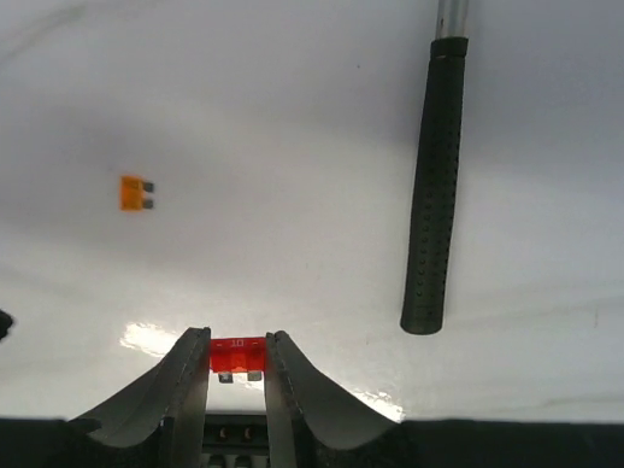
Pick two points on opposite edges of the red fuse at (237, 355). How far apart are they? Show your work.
Real span ~ 1.1 cm
Edges: (237, 337), (238, 372)
Span in pixels = sqrt((238 - 237)**2 + (372 - 337)**2) = 35 px
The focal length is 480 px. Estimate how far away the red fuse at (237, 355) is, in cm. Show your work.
Distance = focal length * real span / span in pixels = 480 * 1.1 / 35 = 15.1 cm
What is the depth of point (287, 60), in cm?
22.8
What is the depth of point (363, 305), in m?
0.25
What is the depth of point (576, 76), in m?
0.20
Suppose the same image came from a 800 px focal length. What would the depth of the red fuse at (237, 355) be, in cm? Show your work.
Distance = focal length * real span / span in pixels = 800 * 1.1 / 35 = 25.1 cm
